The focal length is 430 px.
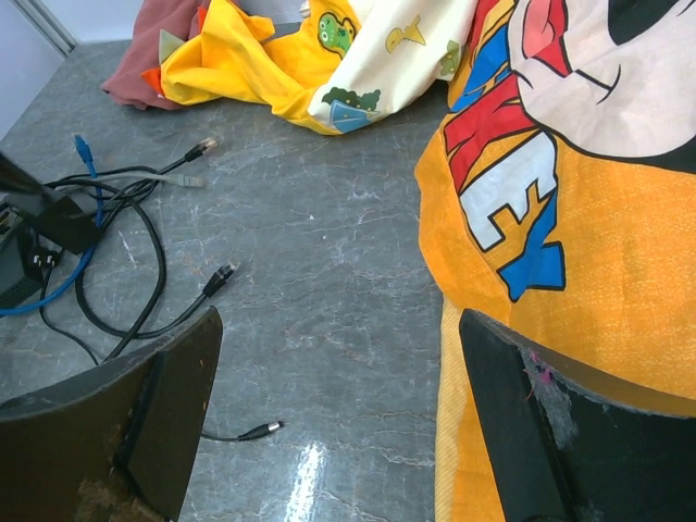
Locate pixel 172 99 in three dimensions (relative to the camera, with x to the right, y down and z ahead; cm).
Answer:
(-21.6, -20.2, 52.4)

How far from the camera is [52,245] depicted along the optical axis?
49.2cm

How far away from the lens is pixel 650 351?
16.7 centimetres

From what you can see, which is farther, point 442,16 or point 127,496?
point 442,16

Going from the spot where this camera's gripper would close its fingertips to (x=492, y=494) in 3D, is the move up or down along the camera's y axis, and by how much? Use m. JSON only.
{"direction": "down", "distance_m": 0.117}

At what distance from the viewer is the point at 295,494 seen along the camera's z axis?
0.998 ft

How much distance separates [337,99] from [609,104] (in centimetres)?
25.7

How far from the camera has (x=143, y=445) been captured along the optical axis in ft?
0.30

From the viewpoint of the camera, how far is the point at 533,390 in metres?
0.09

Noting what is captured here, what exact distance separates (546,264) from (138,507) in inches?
8.00

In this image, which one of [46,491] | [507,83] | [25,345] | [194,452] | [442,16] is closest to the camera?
[46,491]

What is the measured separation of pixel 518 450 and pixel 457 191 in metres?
0.21

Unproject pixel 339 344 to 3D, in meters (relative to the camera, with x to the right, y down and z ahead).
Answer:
(-0.005, 0.068, 0.352)

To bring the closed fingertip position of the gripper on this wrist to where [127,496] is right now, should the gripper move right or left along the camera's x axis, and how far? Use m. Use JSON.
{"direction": "left", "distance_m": 0.043}

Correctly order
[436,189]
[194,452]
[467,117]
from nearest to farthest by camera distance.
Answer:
[194,452] < [467,117] < [436,189]

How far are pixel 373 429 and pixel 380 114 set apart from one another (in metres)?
0.29

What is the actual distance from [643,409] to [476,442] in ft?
0.76

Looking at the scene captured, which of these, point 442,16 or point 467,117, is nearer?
point 467,117

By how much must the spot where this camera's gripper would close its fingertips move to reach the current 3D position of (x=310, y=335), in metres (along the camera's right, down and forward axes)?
(-0.028, 0.042, 0.213)

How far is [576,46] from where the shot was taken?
0.24 m

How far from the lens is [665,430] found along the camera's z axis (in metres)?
0.06

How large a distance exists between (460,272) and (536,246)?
6.9cm

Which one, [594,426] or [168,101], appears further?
[168,101]

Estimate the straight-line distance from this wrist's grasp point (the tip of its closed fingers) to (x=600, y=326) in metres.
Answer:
0.12

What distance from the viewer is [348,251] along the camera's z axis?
0.39 m

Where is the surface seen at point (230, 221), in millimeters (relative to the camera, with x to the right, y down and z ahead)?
(-123, -43, 452)

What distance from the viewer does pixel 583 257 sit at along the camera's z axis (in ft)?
0.65
